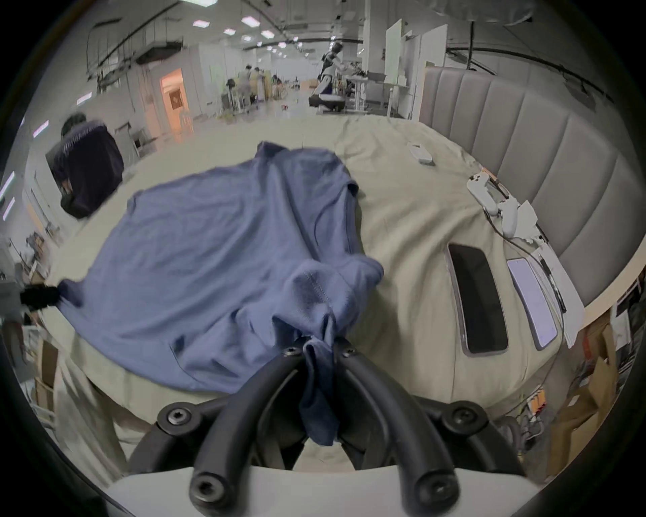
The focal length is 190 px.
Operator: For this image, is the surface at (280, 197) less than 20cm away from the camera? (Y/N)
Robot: N
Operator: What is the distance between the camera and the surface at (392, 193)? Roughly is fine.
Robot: 34cm
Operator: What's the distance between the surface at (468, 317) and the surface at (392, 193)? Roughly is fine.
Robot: 25cm
